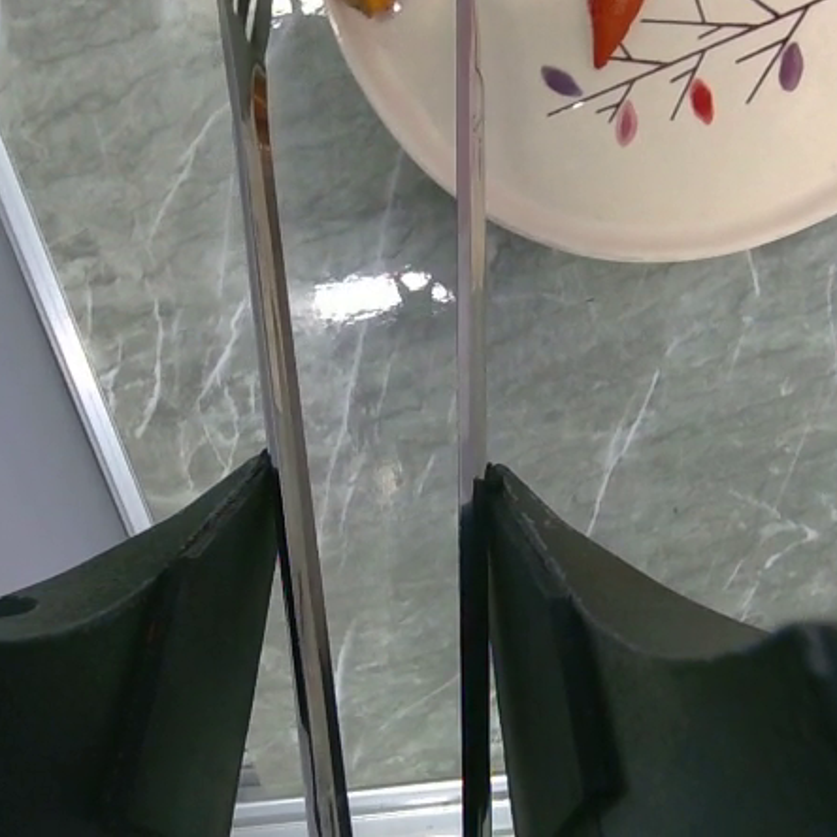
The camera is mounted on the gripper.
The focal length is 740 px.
> The plate at column 792, row 65, left or right of the fingertips, and how much (inches)? Reply in plain English.
Compared with the fingertips, the plate at column 792, row 65 sits off to the side by 4.6 inches right.
